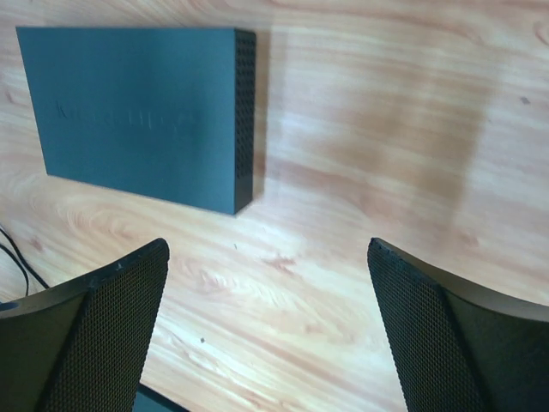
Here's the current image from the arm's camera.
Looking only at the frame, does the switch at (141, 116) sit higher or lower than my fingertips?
higher
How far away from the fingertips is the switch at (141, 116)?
11.2 centimetres
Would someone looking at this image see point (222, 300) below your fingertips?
yes
